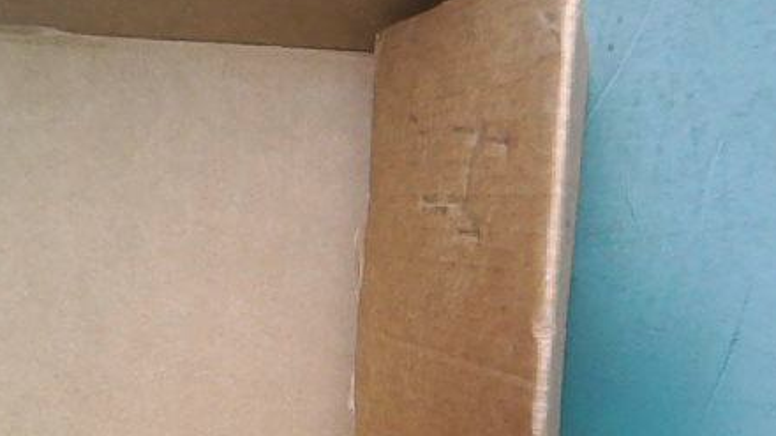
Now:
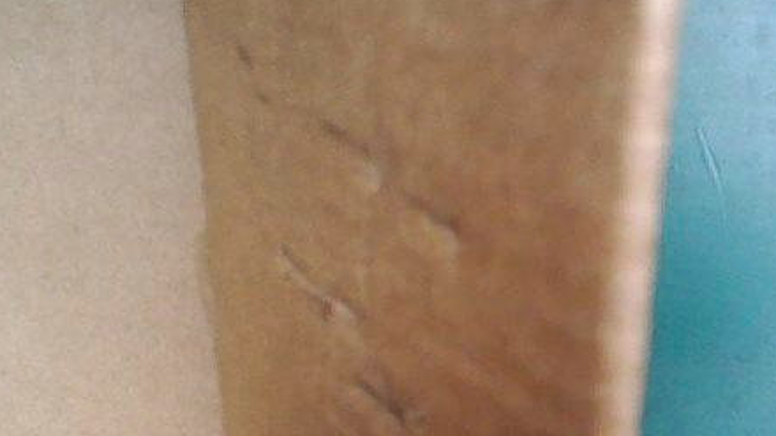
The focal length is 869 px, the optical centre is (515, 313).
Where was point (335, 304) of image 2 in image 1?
[449, 205]
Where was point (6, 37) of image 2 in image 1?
[262, 144]
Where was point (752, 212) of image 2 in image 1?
[659, 242]
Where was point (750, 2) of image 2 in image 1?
[653, 133]
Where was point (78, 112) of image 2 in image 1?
[294, 183]
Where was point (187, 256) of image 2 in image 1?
[342, 264]
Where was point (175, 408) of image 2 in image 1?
[321, 357]
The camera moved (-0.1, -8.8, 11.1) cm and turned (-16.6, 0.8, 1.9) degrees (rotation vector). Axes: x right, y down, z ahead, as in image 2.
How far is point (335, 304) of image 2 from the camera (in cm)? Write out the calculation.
Same point in image 1: (449, 205)
Lens distortion: small
With the camera's turn undone = (449, 205) rotated by (16.6, -0.8, -1.9) degrees = (422, -66)
Shift in y = -66 - 304 = -370 px
Pixels from centre = -66 - 313 = -379 px
Depth = (focal length × move down - pixels from centre × move ahead) / shift = (869 × (-8.8) - (-379) × 11.1) / (-370) = (-7647.2 - (-4206.9)) / (-370) = -3440.3 / (-370) = 9.3 cm
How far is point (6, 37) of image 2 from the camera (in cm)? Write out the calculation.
Same point in image 1: (262, 144)
Lens distortion: small
With the camera's turn undone = (262, 144) rotated by (16.6, -0.8, -1.9) degrees = (210, -133)
Shift in x = 210 - 6 = 204 px
Pixels from centre = 210 - 515 = -305 px
Depth = (focal length × move right - pixels from centre × move ahead) / shift = (869 × (-0.1) - (-305) × 11.1) / 204 = (-86.9 - (-3385.5)) / 204 = 3298.6 / 204 = 16.2 cm
